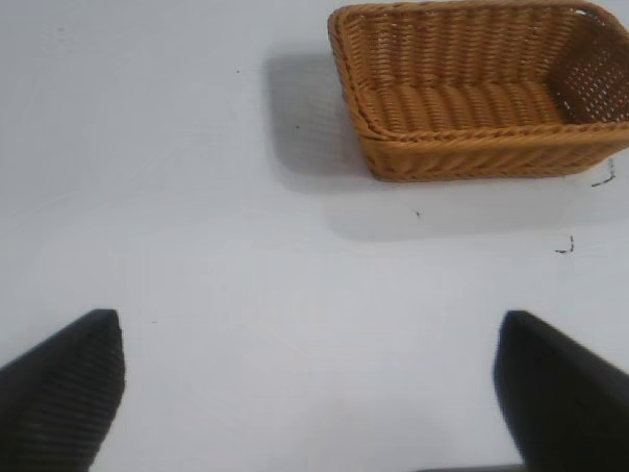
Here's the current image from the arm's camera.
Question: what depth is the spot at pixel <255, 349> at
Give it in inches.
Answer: Maybe 13.7 in.

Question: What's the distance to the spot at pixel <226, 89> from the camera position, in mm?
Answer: Close to 490 mm.

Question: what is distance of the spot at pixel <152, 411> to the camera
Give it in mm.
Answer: The spot at pixel <152, 411> sits about 321 mm away.

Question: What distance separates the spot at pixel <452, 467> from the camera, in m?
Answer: 0.316 m or so.

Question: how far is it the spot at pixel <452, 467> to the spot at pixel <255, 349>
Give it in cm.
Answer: 13.6 cm or so.

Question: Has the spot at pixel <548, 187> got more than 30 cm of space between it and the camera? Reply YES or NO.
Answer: YES

